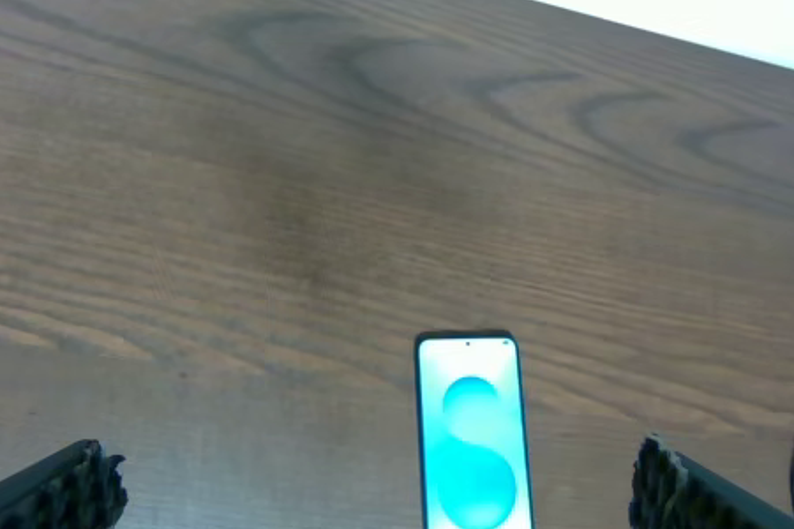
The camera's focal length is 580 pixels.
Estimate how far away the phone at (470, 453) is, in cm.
40.5
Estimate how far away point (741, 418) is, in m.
0.445
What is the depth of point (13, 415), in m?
0.342
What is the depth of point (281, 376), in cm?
38.1
